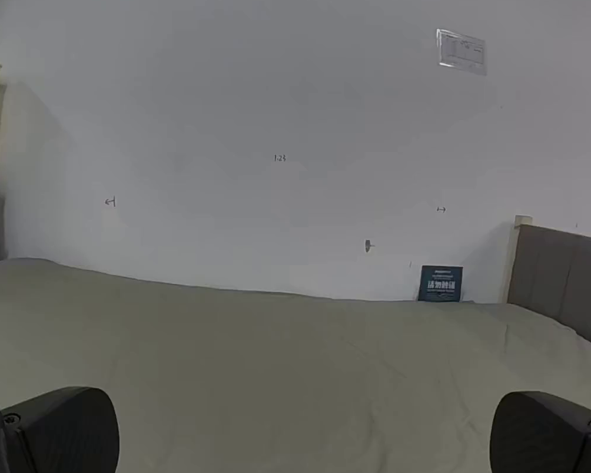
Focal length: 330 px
Q1. If you measured straight from the spot at pixel (44, 356) to the spot at pixel (498, 338) with a ruler, what would you get? Roughly is fine.
A1. around 108 centimeters

Q2. Would you say the spot at pixel (96, 119) lies more than 50 centimeters from where the camera is?
A2. yes

Q3. Say how far the spot at pixel (582, 333) is from the spot at pixel (234, 194). Roughly is fine.
A3. around 119 centimeters

Q4. What is the distance between the spot at pixel (53, 112) and the spot at pixel (209, 20), measured point to point? Roughly is fine.
A4. around 76 centimeters

Q5. Of the two, the spot at pixel (53, 112) and the spot at pixel (44, 356), which one is farther back?
A5. the spot at pixel (53, 112)

Q6. Give the depth of the spot at pixel (234, 194) relative to the camera. Roughly is fine.
A6. around 116 centimeters

